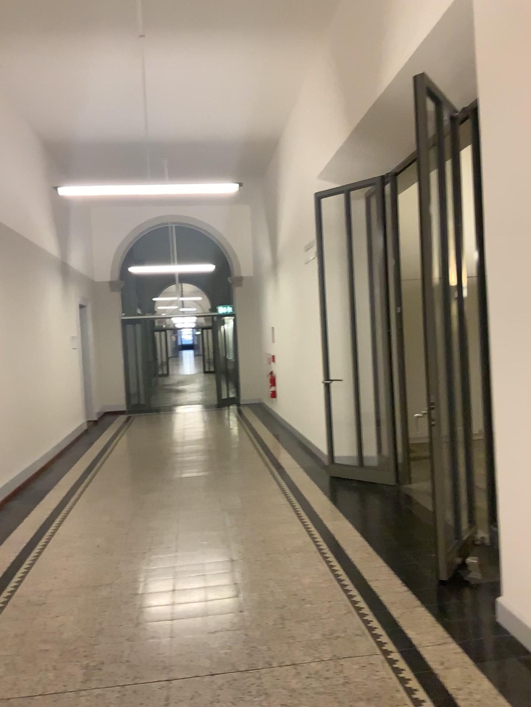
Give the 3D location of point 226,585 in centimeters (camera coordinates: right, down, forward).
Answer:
(-23, 150, 367)

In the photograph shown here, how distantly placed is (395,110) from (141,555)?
391cm

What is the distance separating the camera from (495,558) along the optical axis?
124 inches

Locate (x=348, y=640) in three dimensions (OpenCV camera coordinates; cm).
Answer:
(42, 149, 296)

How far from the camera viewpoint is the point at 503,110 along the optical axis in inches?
109

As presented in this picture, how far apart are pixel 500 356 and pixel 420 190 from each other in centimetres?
115

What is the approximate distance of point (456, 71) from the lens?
3.87 meters

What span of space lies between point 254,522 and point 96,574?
4.51 ft

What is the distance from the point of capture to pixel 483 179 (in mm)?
2928

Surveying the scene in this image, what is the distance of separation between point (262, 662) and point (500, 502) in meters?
1.43

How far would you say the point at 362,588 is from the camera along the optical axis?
354 centimetres

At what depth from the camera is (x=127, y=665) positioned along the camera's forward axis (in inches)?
112

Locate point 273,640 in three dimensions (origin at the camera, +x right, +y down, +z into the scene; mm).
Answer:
(48, 1504, 2994)

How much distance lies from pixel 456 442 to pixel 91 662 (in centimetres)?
255

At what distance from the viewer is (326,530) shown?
4.57 meters

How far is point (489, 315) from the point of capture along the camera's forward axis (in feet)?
9.87

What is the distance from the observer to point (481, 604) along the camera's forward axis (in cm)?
324
